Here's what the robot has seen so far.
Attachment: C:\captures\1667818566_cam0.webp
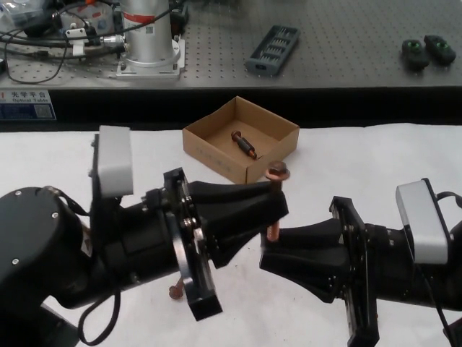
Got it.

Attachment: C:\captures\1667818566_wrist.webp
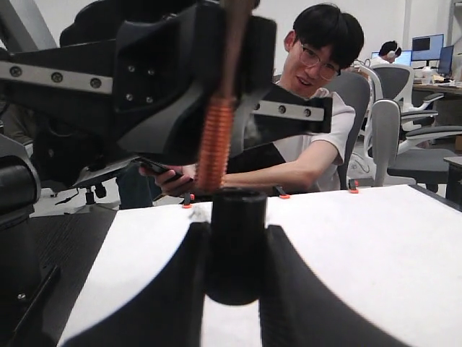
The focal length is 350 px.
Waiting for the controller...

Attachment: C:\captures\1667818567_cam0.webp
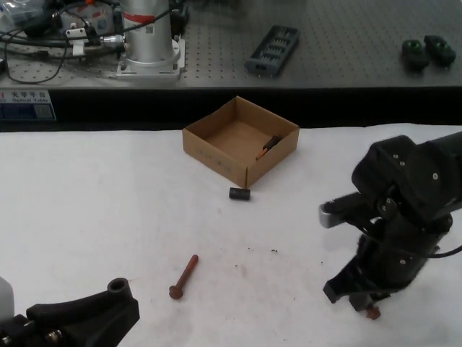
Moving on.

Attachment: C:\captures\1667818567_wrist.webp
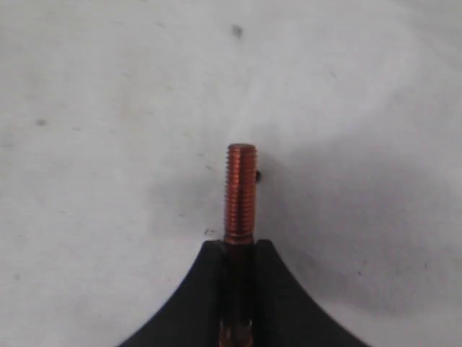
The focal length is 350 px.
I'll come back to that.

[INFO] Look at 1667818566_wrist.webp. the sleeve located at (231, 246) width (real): 1.5 cm
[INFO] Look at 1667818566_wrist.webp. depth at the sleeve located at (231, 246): 10.3 cm
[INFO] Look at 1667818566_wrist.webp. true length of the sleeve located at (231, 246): 3.3 cm
